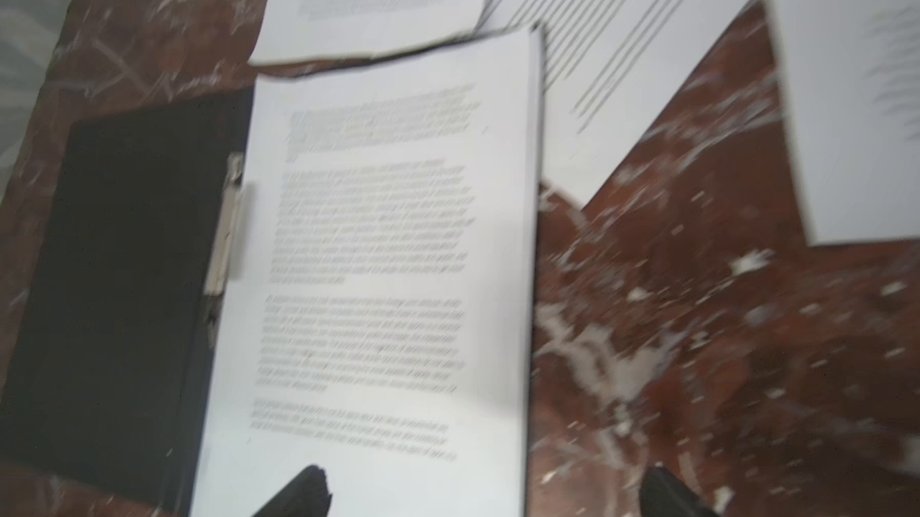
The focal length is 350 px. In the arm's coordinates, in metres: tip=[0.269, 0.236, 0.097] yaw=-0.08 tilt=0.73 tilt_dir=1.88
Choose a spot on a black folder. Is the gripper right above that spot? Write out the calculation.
Black folder: pixel (111, 365)
Going straight down, the gripper lands at: (534, 423)
Error right in the picture: about -0.341 m
Error up in the picture: about 0.028 m
Picture right, in the arm's axes = (cos(yaw), sin(yaw)) = (cos(-0.08), sin(-0.08)) = (0.997, -0.080)
Picture up, in the arm's axes = (-sin(yaw), cos(yaw)) = (0.080, 0.997)
Move = error right * picture right + error up * picture up = -0.341 * (0.997, -0.080) + 0.028 * (0.080, 0.997) = (-0.338, 0.055) m
Goal = tip + move = (0.269, 0.236) + (-0.338, 0.055) = (-0.069, 0.291) m
Length of the move = sqrt((-0.338)^2 + 0.055^2) = 0.342 m
Lined up (within 0.02 m)? 0.342 >= 0.02, so no
